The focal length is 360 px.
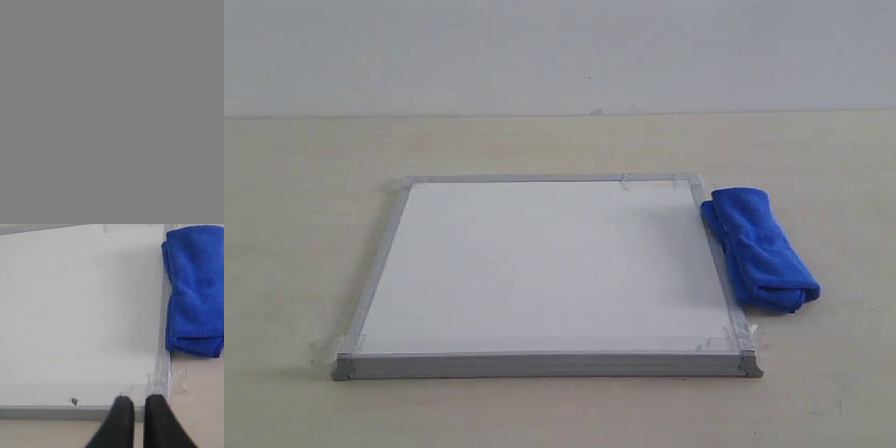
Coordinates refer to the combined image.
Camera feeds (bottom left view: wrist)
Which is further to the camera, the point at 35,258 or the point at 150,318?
the point at 35,258

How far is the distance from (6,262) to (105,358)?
0.824 feet

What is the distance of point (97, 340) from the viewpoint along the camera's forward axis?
0.456 meters

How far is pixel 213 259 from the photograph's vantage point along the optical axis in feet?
1.360

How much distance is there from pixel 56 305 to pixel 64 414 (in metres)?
0.155

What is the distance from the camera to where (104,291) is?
48.9 cm

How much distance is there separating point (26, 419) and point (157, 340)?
0.177 metres

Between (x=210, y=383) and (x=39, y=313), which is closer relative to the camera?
(x=210, y=383)

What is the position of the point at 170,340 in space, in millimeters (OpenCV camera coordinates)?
(63, 5, 394)

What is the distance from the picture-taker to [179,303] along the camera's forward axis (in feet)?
1.316

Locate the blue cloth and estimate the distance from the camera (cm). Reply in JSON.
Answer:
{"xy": [204, 289], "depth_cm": 40.7}

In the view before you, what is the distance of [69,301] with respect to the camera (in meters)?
0.500

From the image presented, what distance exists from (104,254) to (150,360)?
185 mm

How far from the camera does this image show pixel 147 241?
0.505 m

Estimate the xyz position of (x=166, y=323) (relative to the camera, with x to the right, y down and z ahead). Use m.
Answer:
(0.065, -0.014, 0.429)

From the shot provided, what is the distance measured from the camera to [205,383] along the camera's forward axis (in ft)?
1.271

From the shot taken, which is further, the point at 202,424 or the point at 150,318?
the point at 150,318

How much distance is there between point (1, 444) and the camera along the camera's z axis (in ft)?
1.430
